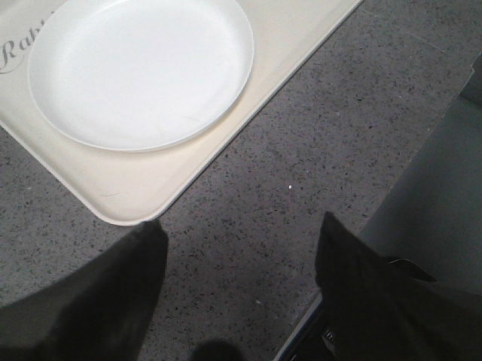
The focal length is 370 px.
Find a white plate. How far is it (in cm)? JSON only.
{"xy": [131, 75], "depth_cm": 31.6}
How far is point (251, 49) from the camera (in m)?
0.307
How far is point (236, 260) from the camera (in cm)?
25.3
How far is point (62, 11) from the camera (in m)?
0.328
